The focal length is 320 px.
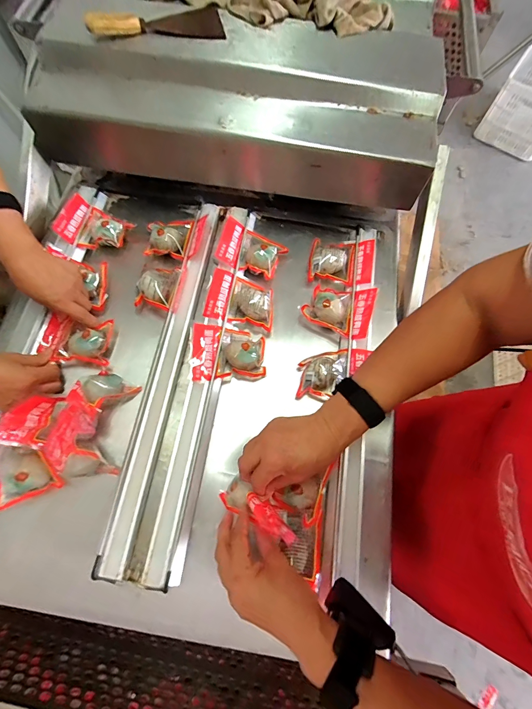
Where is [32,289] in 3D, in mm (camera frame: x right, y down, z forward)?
(-330, -92, 448)

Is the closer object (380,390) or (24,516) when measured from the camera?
(380,390)

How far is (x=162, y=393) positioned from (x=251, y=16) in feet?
2.08

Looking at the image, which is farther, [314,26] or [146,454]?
[314,26]

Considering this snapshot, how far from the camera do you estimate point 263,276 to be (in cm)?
55.0

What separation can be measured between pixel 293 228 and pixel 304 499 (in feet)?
1.55

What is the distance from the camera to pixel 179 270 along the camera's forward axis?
0.55 meters

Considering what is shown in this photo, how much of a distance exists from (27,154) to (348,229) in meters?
0.59

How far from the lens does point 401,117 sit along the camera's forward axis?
0.50m

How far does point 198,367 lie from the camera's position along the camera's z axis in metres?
0.48

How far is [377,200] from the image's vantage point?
0.55 metres

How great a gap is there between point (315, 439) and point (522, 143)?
212.2cm

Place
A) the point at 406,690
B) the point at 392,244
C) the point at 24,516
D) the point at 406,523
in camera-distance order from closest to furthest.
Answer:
the point at 406,690, the point at 24,516, the point at 406,523, the point at 392,244

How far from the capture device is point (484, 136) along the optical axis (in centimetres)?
170.4

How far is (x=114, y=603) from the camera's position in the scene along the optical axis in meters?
0.41

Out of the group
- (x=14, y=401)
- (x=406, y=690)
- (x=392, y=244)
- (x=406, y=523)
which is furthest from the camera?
(x=392, y=244)

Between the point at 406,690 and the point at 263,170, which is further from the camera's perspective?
the point at 263,170

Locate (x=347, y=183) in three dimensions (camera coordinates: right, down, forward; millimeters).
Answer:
(137, -286, 529)

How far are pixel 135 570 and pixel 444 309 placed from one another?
0.49 meters

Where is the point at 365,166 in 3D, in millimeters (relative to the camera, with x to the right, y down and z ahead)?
(156, -295, 498)

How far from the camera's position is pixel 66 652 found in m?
0.49

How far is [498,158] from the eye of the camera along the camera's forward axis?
164.7cm

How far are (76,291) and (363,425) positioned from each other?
44.4 cm
